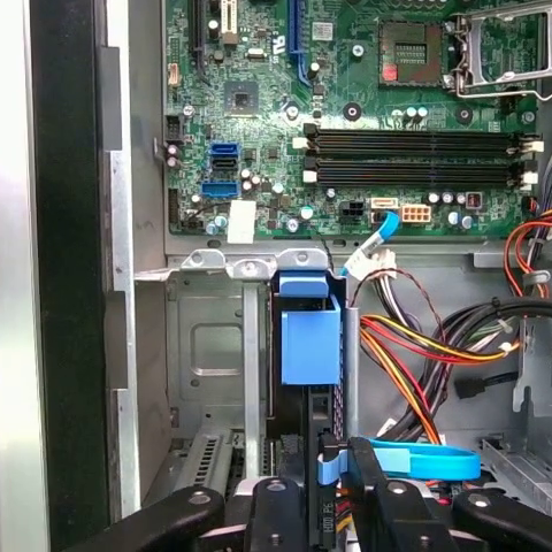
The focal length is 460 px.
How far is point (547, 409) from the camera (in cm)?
27.3
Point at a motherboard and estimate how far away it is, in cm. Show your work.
Location: (315, 109)
Opposite edges: (166, 119), (535, 119)
Size in the image = 535 − 166 = 369 px
True size ≈ 24.4 cm
Depth = focal length × true size ÷ size in the image = 460 × 24.4 ÷ 369 = 30.4 cm
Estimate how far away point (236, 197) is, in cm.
29.5
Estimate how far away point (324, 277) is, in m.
0.16
